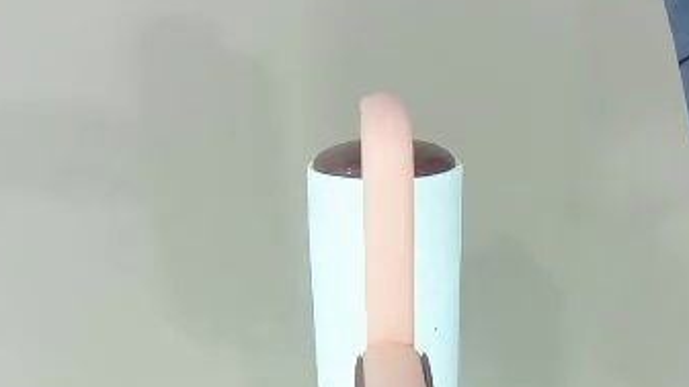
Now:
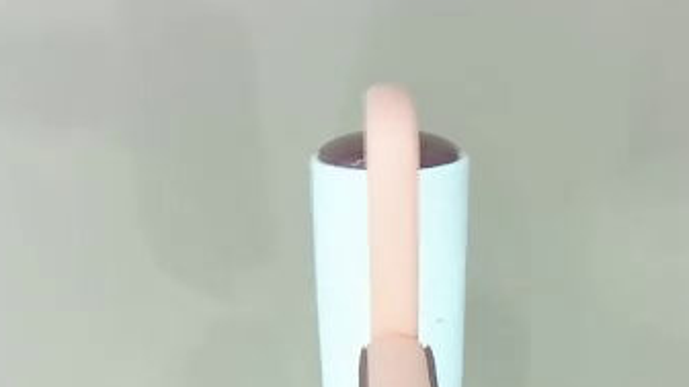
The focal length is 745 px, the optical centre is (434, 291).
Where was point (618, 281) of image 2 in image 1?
[588, 234]
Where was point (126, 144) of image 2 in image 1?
[46, 195]
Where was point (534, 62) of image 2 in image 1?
[442, 15]
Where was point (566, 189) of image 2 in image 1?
[509, 145]
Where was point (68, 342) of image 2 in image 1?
out of view
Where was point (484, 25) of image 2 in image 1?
out of view
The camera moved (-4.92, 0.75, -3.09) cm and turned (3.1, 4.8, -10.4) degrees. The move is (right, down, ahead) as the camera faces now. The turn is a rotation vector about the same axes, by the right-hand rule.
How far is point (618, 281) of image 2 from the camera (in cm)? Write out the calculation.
Same point in image 1: (588, 234)
Lens distortion: small
Without the rotation = (588, 234) rotated by (-3.1, -4.8, 10.4) degrees = (528, 297)
Disparity in x = 528 - 618 = -90 px
Pixels from centre = 528 - 434 = 94 px
Depth = (focal length · move right - pixels from centre · move ahead) / disparity = (745 · (-4.92) - 94 · (-3.09)) / (-90) = (-3665.4 - (-290.46)) / (-90) = -3374.94 / (-90) = 37.5 cm
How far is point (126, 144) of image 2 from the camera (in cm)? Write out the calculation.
Same point in image 1: (46, 195)
Lens distortion: too large to triangulate
Estimated depth ≈ 32.9 cm
